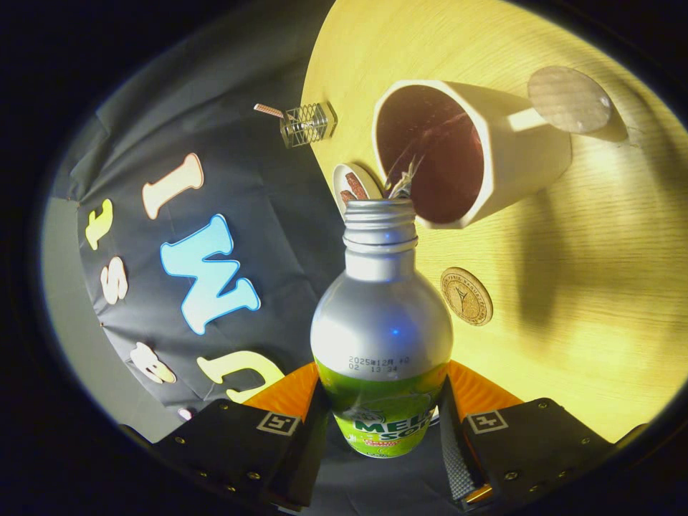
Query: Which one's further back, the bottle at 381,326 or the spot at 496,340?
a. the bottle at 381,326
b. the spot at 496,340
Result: b. the spot at 496,340
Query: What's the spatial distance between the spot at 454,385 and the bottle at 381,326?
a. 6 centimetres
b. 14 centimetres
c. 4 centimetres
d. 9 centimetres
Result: a. 6 centimetres
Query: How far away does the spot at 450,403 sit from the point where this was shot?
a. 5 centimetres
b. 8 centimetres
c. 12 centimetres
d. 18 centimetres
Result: b. 8 centimetres
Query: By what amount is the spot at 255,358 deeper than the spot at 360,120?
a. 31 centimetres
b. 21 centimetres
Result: a. 31 centimetres
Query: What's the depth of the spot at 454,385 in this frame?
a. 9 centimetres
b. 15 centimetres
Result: a. 9 centimetres
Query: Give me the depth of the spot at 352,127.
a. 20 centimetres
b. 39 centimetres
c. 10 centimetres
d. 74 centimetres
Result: b. 39 centimetres
